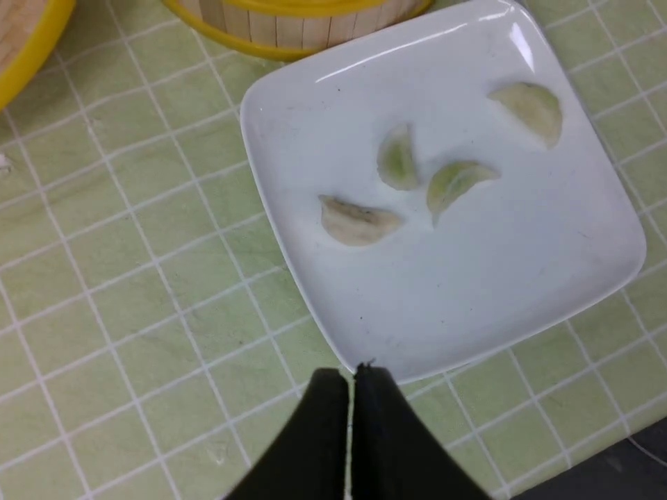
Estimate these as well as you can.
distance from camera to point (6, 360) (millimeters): 404
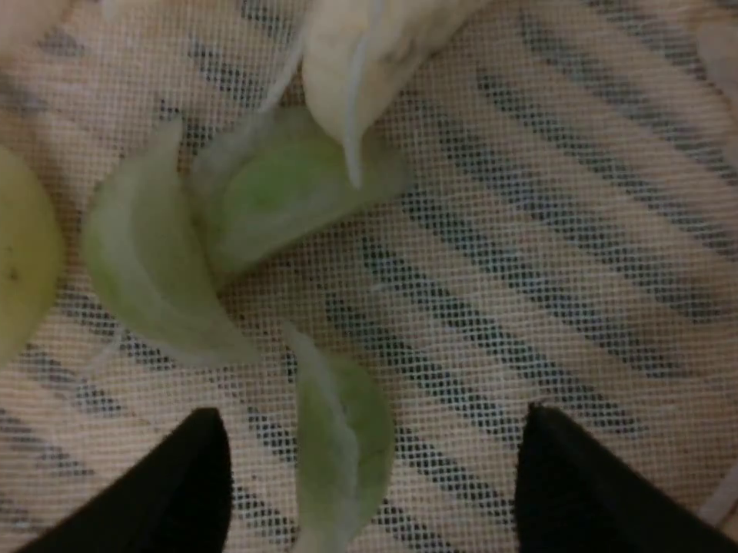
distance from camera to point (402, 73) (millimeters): 131
